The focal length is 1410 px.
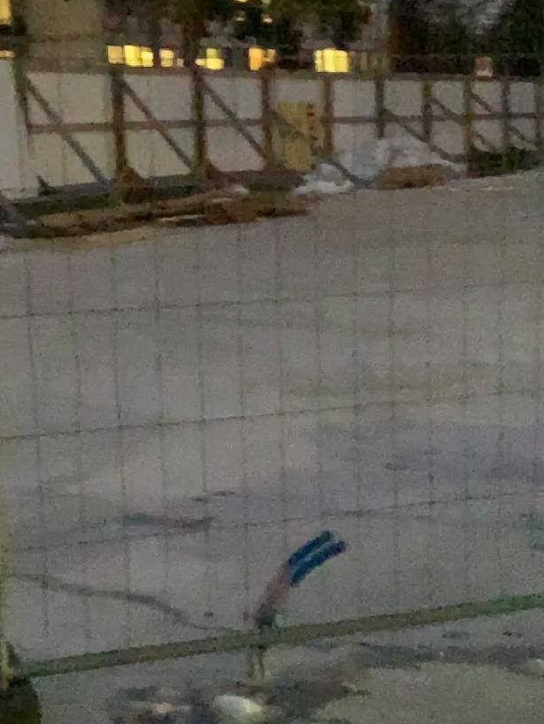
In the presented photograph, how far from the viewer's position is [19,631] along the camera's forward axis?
4.00 meters

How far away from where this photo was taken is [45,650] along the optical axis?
12.9 ft

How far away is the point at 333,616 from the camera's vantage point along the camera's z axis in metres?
4.21

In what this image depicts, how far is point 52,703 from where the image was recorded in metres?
3.61

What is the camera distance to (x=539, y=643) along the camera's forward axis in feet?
13.1
